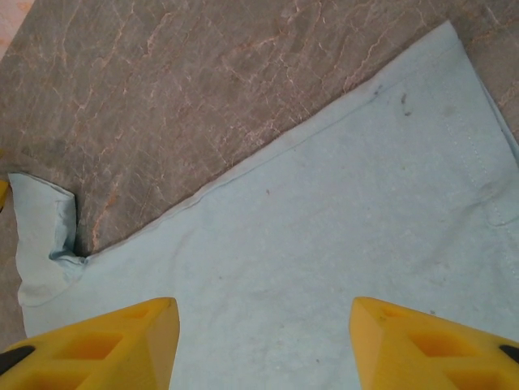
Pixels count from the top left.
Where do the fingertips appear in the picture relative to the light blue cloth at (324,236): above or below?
below

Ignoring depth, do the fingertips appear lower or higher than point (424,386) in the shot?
higher

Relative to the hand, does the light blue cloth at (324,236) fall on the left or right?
right

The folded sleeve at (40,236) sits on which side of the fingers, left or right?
left

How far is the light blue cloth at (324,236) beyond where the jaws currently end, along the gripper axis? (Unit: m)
0.108 m

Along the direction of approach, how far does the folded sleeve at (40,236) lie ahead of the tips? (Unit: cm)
28.3 cm

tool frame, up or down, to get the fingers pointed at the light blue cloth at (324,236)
down

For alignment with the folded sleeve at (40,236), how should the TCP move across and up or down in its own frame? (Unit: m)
left by 0.297 m, then down by 0.164 m

